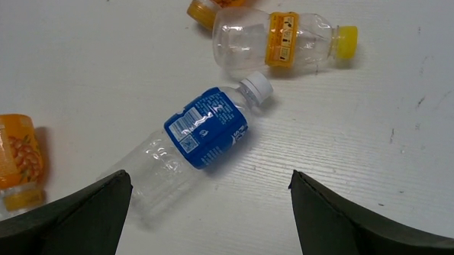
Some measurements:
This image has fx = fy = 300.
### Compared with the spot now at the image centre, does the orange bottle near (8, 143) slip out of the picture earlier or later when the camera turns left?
later

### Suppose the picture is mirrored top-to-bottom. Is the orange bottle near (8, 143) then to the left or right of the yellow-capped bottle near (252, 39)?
left

